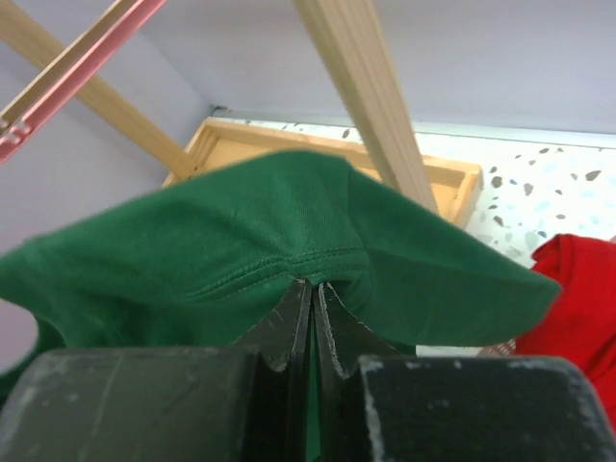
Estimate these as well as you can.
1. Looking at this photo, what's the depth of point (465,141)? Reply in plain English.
Along the camera's viewing axis, point (465,141) is 0.578 m out.
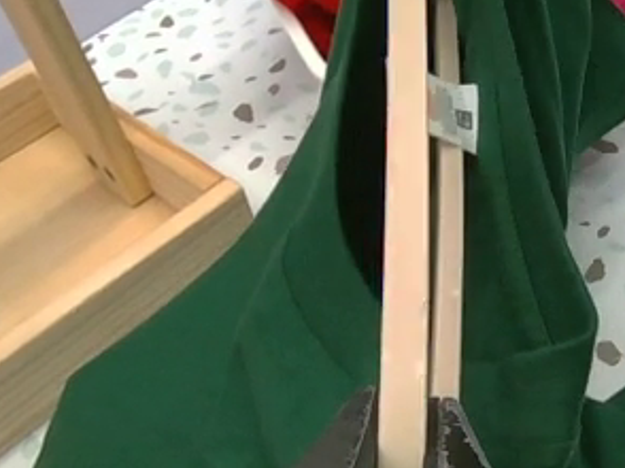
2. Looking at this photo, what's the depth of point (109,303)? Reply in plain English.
Along the camera's viewing axis, point (109,303) is 0.458 m out.
